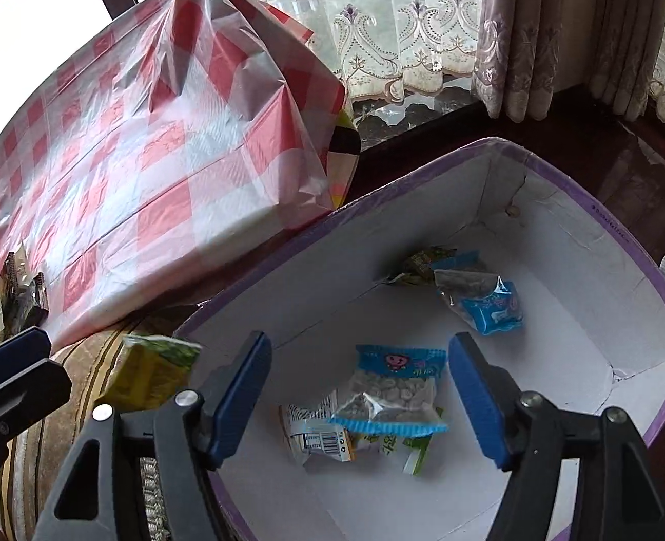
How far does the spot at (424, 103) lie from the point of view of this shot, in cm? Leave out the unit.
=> 98.8
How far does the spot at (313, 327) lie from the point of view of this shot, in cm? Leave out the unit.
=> 28.9
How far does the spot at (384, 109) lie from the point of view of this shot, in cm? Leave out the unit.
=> 100.6
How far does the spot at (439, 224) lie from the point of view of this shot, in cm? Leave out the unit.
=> 27.5
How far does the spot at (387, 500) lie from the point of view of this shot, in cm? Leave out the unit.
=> 21.2
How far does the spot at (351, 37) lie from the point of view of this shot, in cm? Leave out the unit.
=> 74.9
